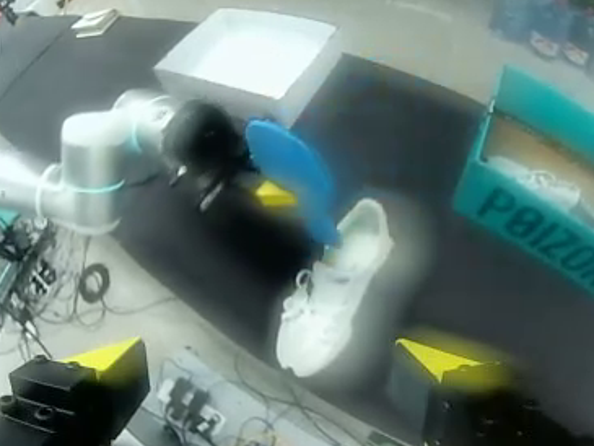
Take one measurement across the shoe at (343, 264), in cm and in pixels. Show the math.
True span ≈ 28.0 cm
Edges: (294, 372), (373, 200)
Span in pixels = √((373 - 294)² + (372 - 200)²) = 189 px
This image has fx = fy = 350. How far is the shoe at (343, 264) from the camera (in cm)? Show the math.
Depth = focal length · true span / span in pixels = 350 · 28.0 / 189 = 51.9 cm
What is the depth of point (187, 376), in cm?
116.9
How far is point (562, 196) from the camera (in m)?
0.429
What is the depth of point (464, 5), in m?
1.982
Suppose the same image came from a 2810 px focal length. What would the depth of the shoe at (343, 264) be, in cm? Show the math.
Depth = focal length · true span / span in pixels = 2810 · 28.0 / 189 = 416.3 cm
